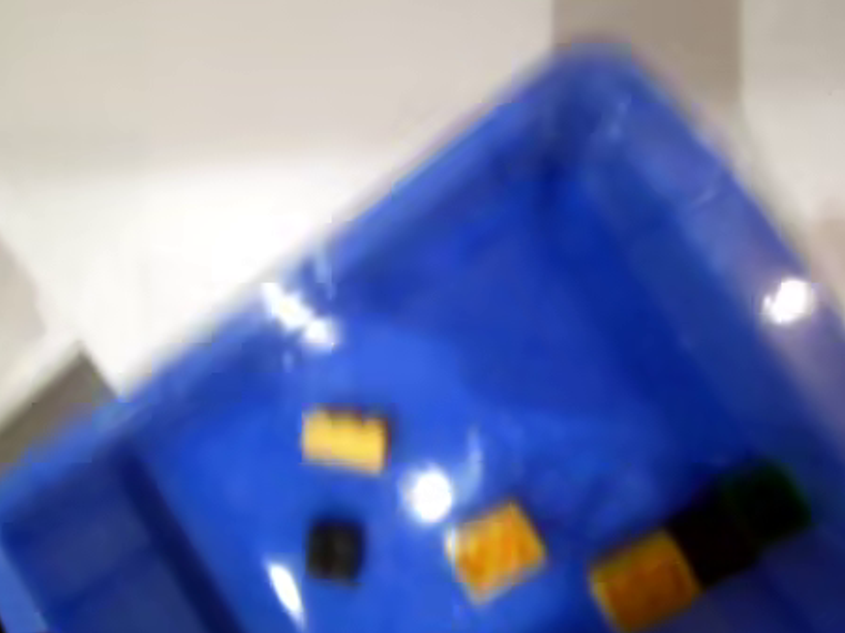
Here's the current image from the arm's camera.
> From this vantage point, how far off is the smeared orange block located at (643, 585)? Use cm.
It's roughly 20.5 cm from the lens.
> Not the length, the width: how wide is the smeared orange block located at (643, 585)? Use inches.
Best guess: 1.2 in.
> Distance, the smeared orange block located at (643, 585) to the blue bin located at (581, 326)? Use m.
The distance is about 0.083 m.
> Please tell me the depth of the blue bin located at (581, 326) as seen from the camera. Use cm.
21.3 cm, roughly.
